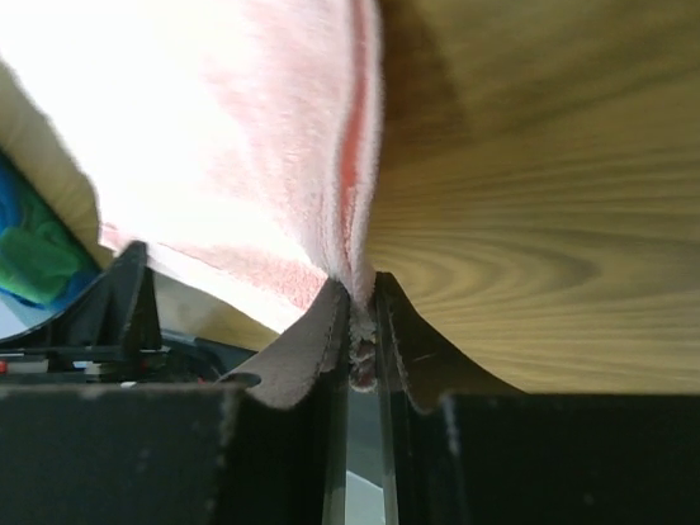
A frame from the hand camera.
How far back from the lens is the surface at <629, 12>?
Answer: ~10.9 cm
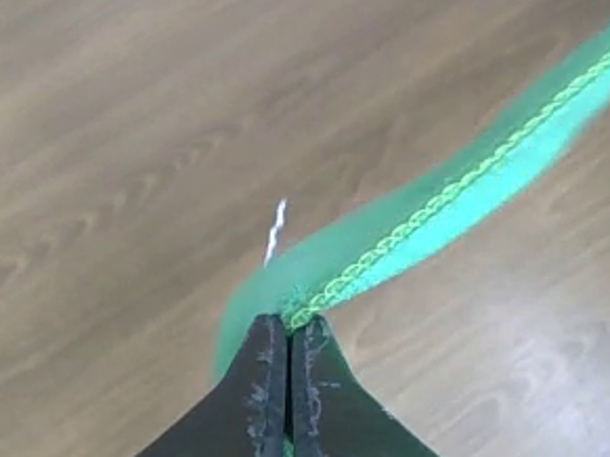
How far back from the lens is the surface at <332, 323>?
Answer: ~50.3 cm
